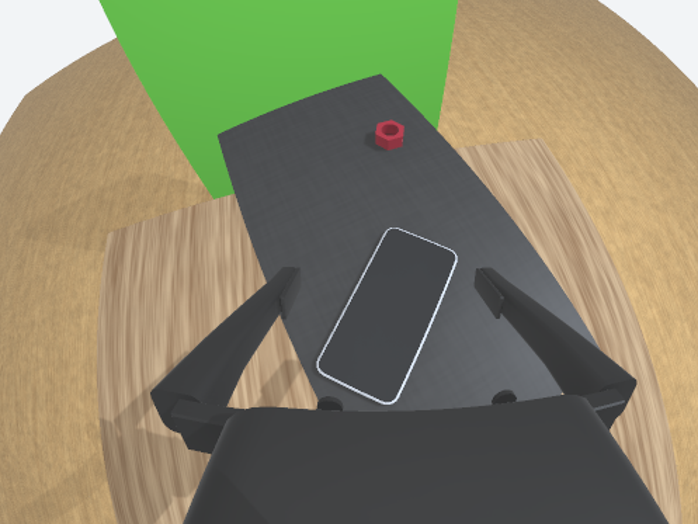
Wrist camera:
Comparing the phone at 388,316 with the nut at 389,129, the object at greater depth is the nut.
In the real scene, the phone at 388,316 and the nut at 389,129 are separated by 22.9 cm, point to point.
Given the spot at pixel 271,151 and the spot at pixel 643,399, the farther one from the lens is the spot at pixel 271,151.
